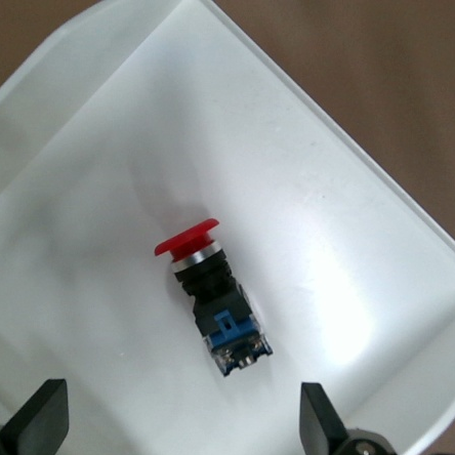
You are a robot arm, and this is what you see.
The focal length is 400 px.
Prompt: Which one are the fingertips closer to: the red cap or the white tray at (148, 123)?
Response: the red cap

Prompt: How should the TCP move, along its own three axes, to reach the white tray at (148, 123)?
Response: 2.8 cm left, 12.5 cm up, 9.2 cm forward

